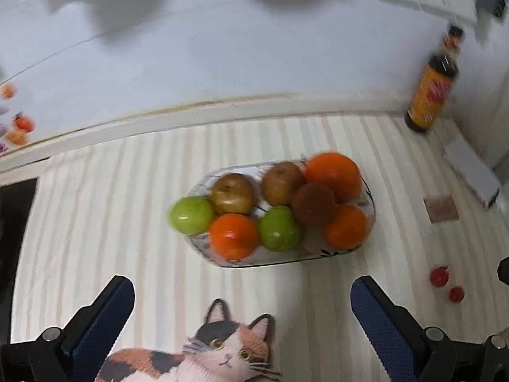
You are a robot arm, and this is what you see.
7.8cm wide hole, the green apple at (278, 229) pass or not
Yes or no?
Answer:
yes
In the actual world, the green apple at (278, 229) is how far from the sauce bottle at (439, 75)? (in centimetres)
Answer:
39.1cm
